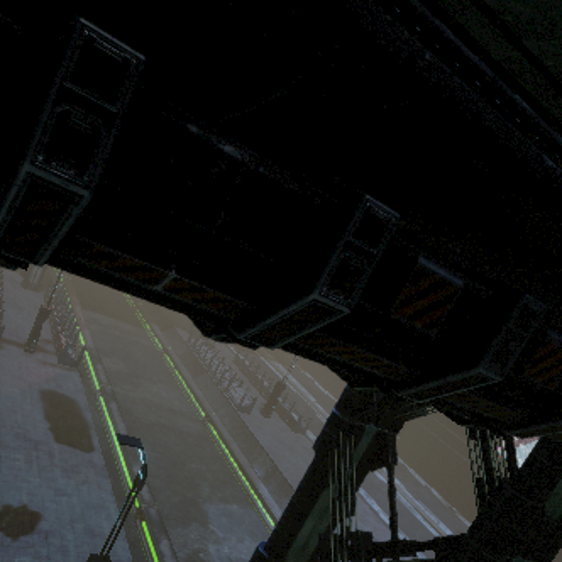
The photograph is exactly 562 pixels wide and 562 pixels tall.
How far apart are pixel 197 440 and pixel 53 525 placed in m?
13.4

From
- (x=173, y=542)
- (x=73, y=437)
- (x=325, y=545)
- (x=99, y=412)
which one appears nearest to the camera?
(x=325, y=545)

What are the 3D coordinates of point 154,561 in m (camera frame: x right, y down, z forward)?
(-4.32, 9.61, 17.29)

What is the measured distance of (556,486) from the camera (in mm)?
5043

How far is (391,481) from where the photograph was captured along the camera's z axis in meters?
7.24

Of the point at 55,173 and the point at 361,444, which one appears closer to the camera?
the point at 55,173

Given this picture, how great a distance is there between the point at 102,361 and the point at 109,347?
296cm

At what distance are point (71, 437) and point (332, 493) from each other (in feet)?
53.3

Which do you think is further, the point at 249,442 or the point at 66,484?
the point at 249,442

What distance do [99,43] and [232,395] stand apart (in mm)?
33389

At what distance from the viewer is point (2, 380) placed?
22.5 m

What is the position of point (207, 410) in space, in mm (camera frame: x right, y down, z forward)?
(-4417, 7838, 31381)

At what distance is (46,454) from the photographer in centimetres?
1876

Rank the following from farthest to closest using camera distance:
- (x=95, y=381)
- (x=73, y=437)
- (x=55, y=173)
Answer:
(x=95, y=381) → (x=73, y=437) → (x=55, y=173)

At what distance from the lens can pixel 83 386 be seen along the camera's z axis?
2742 centimetres

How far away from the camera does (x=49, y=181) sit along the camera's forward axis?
6.46 feet

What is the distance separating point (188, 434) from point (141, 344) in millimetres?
12796

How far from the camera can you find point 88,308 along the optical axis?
138 feet

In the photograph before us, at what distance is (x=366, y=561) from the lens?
20.1 feet

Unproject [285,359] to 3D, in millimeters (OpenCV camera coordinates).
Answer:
(353, 8079, 53237)

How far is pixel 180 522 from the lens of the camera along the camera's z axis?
2052 centimetres

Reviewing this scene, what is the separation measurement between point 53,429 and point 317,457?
55.0ft

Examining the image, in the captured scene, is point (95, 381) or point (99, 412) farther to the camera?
point (95, 381)
